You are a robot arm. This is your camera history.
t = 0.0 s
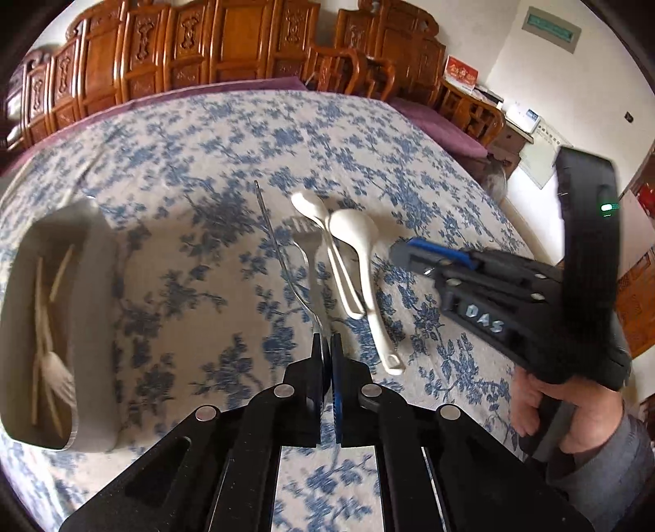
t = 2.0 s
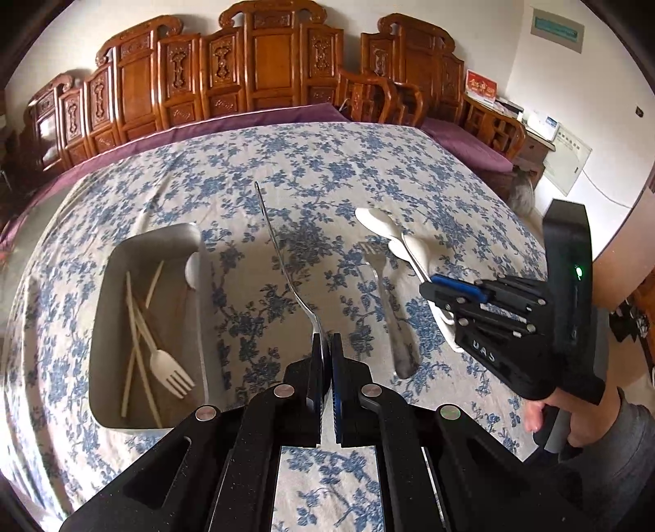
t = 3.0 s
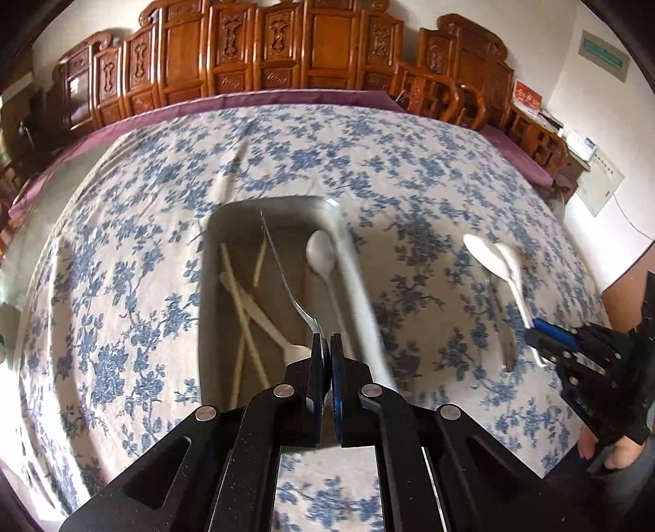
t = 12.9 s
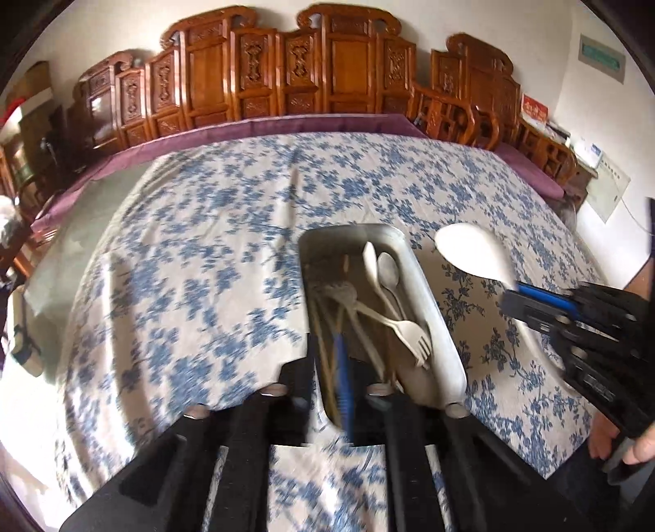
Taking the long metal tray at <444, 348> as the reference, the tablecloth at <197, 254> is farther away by 4.4 inches.
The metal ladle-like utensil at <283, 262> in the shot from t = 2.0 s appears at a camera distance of 11.4 inches.
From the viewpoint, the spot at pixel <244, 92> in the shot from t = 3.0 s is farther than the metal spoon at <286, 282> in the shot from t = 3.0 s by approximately 25.5 inches.
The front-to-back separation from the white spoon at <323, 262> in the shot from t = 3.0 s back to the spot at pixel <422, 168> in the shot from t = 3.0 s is 5.9 inches.
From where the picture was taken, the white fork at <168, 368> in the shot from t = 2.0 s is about 7.0 inches away.
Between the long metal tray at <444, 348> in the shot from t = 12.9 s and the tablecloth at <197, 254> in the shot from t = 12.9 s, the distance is 12.8 inches.
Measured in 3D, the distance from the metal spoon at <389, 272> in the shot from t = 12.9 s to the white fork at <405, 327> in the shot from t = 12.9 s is 3.2 inches.
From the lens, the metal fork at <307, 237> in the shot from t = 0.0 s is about 9.1 inches away.
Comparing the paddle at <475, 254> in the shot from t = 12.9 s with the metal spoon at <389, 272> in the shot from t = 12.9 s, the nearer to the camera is the paddle.
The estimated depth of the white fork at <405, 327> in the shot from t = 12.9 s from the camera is 9.0 inches.
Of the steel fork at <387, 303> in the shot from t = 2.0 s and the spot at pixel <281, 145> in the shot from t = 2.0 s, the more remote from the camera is the spot at pixel <281, 145> in the shot from t = 2.0 s.
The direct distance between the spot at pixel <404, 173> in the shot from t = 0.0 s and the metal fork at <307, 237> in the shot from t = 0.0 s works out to 8.6 inches.
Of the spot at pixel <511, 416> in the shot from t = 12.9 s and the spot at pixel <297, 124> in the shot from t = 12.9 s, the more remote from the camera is the spot at pixel <297, 124> in the shot from t = 12.9 s.
